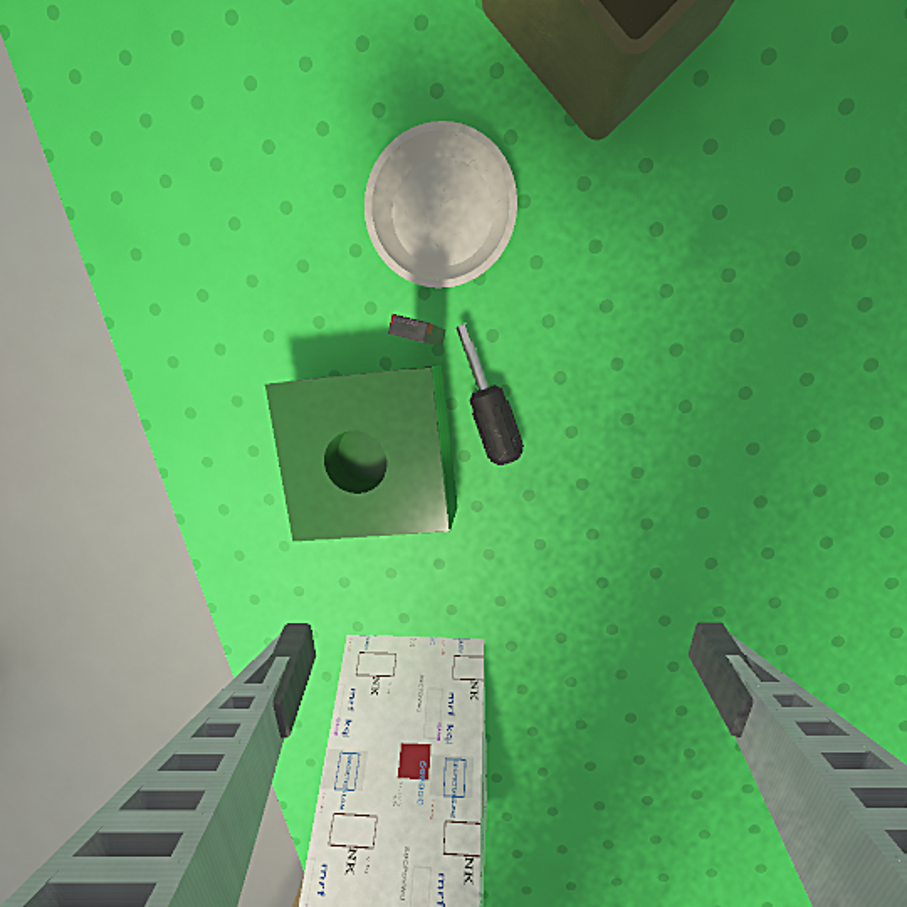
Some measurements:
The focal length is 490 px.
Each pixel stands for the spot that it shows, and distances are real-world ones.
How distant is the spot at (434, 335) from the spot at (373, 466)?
3 inches
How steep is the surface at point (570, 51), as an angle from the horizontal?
90°
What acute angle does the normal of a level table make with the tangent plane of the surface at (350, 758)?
43°
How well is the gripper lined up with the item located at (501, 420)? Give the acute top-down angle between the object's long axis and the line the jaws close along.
70°
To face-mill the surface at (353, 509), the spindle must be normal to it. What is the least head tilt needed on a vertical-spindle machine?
0°
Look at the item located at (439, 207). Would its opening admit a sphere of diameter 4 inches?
no
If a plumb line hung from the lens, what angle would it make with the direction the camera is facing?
13°
